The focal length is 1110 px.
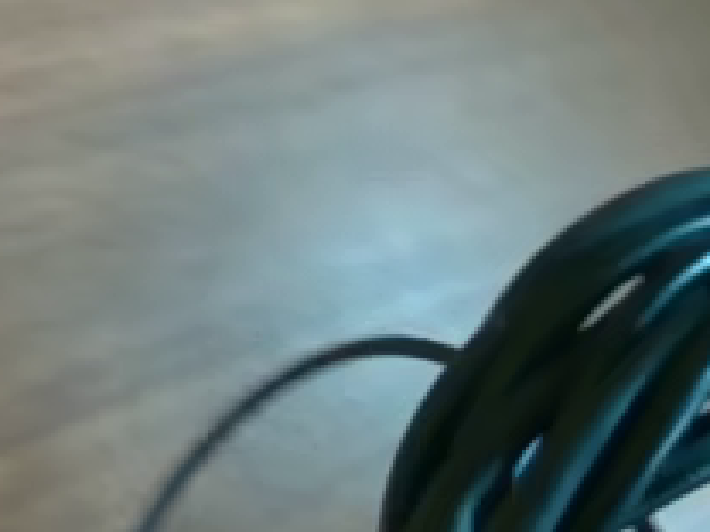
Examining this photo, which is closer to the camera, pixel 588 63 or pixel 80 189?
pixel 80 189

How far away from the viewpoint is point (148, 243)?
0.298 m

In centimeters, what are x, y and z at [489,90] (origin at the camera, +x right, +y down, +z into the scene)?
(4.6, -5.9, 37.3)

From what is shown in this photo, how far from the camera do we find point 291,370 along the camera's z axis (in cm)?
31.2

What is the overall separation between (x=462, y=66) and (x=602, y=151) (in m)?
0.065

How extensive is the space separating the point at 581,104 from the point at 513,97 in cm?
3.2

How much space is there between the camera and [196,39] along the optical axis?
318 millimetres

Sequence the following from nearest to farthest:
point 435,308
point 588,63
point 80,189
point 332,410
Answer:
point 80,189
point 332,410
point 435,308
point 588,63

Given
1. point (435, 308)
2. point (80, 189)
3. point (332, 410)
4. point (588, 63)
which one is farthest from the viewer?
point (588, 63)

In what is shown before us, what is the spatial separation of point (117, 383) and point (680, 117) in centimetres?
24.7

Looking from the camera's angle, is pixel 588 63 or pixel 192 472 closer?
pixel 192 472

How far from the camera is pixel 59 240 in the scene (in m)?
0.285

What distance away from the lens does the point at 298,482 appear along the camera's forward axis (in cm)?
30.6

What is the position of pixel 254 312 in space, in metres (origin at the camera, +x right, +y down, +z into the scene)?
(-0.027, 0.013, 0.310)

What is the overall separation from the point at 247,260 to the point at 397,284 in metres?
0.050

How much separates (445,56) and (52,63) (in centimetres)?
13.1

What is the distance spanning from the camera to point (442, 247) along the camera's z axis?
1.145 feet

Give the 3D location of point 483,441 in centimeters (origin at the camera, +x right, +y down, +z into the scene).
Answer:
(1.1, 1.5, 9.5)

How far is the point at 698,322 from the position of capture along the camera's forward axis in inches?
3.90

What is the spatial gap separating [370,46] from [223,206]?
77 millimetres

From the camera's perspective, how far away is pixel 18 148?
285mm

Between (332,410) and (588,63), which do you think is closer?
(332,410)

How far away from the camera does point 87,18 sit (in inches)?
11.87
